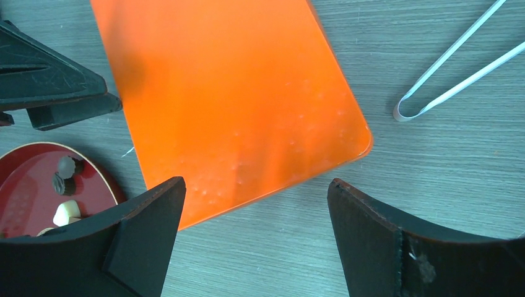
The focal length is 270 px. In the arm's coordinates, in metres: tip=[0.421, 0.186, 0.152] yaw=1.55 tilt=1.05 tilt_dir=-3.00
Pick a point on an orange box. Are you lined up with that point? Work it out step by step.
Orange box: at (245, 117)
Going straight down, the gripper lands at: (279, 187)
Gap right in the picture ≈ -0.026 m
Gap up in the picture ≈ 0.057 m
Picture right, in the arm's axes = (cos(yaw), sin(yaw)) = (cos(1.55), sin(1.55)) = (0.021, 1.000)
Picture up, in the arm's axes = (-sin(yaw), cos(yaw)) = (-1.000, 0.021)
Move = gap right × picture right + gap up × picture up = -0.026 × (0.021, 1.000) + 0.057 × (-1.000, 0.021) = (-0.058, -0.025) m
New position = tip + move = (0.421, 0.186) + (-0.058, -0.025) = (0.363, 0.161) m
Length of the move = √((-0.058)² + (-0.025)²) = 0.063 m
Lined up (within 0.02 m)? 0.063 ≥ 0.02, so no
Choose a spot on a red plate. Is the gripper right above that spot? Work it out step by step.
Red plate: at (30, 198)
Going straight down, the gripper lands at: (279, 187)
Gap right in the picture ≈ -0.377 m
Gap up in the picture ≈ -0.011 m
Picture right, in the arm's axes = (cos(yaw), sin(yaw)) = (cos(1.55), sin(1.55)) = (0.021, 1.000)
Picture up, in the arm's axes = (-sin(yaw), cos(yaw)) = (-1.000, 0.021)
Move = gap right × picture right + gap up × picture up = -0.377 × (0.021, 1.000) + (-0.011) × (-1.000, 0.021) = (0.003, -0.377) m
New position = tip + move = (0.421, 0.186) + (0.003, -0.377) = (0.424, -0.191) m
Length of the move = √(0.003² + (-0.377)²) = 0.377 m
Lined up (within 0.02 m)? 0.377 ≥ 0.02, so no
